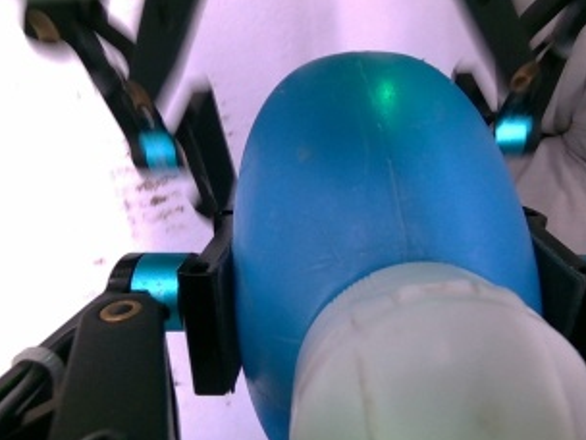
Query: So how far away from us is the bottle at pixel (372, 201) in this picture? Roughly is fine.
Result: 7cm
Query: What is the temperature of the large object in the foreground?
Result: The photo does not show the temperature of that object, so it cannot be determined.
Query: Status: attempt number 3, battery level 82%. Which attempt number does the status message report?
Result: The status message reports attempt number 3.
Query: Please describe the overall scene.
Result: A smooth, rounded blue object with a white cap-like part fills the centre of the view, with black gripper parts on either side of it. Further black mechanical parts with bright blue bands appear blurred towards the top. The background is a pale, pinkish-white surface with some dark specks on the left.
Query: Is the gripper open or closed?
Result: Partly open, around an object.
